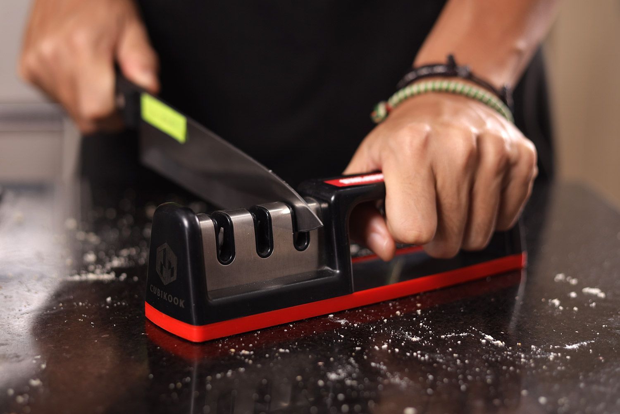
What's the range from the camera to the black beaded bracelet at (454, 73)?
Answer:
Depth: 51.9cm.
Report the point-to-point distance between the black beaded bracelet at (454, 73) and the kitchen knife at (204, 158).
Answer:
About 15.0cm, straight-line.
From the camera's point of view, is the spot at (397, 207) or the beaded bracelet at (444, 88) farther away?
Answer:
the beaded bracelet at (444, 88)
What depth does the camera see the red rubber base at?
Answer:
Approximately 42.5cm.
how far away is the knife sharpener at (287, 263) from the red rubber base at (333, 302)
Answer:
It comes to 2.9cm.
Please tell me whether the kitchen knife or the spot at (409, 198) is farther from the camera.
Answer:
It's the kitchen knife.
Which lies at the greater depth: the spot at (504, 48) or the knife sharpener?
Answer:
The spot at (504, 48) is the farther one.
